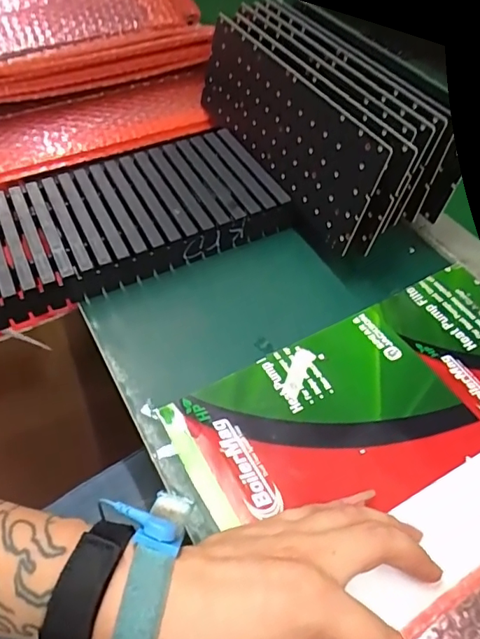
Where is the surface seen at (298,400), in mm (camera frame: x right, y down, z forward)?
(42, 58, 368)

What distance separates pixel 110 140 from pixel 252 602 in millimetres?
477

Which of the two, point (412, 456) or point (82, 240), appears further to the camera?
point (82, 240)

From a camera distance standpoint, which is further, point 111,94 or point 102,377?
point 102,377

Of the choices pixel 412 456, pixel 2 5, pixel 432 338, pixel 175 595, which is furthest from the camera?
pixel 2 5

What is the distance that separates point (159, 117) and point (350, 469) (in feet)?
1.46

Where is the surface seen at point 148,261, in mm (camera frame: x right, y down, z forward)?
(-77, -49, 436)

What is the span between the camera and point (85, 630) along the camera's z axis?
0.23 metres

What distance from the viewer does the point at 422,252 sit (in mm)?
465

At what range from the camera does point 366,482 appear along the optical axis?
12.76 inches

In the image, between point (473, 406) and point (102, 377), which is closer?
point (473, 406)

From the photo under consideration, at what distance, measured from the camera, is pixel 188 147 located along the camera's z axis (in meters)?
0.54

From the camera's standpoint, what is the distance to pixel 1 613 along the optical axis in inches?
9.51

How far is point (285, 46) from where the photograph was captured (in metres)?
0.49

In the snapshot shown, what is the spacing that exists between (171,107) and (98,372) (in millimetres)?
351

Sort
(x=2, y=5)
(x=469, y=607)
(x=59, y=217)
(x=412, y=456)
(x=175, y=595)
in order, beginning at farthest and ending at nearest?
1. (x=2, y=5)
2. (x=59, y=217)
3. (x=412, y=456)
4. (x=469, y=607)
5. (x=175, y=595)

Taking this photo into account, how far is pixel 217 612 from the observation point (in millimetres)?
232

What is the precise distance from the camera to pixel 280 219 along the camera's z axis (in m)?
0.47

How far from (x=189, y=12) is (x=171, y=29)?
0.09 metres

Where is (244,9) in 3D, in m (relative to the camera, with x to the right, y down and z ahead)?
(0.005, -0.325, 0.538)

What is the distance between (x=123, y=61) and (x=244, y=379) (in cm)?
40.7

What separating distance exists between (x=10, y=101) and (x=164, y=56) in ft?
0.57

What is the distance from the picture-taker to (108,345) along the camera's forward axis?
1.323ft
